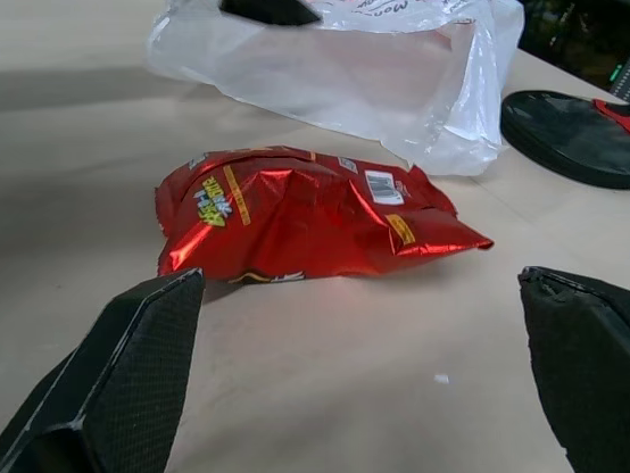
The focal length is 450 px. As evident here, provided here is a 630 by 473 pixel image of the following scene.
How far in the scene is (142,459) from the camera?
0.07m

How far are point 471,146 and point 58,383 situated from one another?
0.35m

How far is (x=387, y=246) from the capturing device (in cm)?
24.8

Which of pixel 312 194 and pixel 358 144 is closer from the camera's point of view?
pixel 312 194

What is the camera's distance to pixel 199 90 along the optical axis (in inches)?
16.86

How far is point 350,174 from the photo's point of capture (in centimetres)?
28.2

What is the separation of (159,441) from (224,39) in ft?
1.21

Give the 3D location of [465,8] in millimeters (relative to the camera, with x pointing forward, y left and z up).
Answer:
(367, -123, 186)

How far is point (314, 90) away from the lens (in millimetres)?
403

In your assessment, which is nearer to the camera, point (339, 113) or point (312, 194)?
point (312, 194)

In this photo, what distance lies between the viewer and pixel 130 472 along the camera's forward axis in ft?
0.21

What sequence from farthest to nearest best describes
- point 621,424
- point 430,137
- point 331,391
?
point 430,137 > point 331,391 > point 621,424

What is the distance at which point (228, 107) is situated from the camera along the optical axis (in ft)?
1.35

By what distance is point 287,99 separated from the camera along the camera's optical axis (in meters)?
0.41

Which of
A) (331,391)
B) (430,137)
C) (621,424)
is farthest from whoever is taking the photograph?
(430,137)

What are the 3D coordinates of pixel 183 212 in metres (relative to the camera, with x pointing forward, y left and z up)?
(0.227, 0.066, 0.012)

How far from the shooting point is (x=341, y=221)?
0.829 ft

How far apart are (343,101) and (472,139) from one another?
119mm

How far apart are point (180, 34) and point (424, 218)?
267 millimetres

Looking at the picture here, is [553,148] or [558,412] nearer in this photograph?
[558,412]

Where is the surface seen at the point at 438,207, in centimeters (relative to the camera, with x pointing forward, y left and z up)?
(29.3, -8.0, 1.9)

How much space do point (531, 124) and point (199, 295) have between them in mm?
449

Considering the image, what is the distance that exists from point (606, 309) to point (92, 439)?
0.261ft
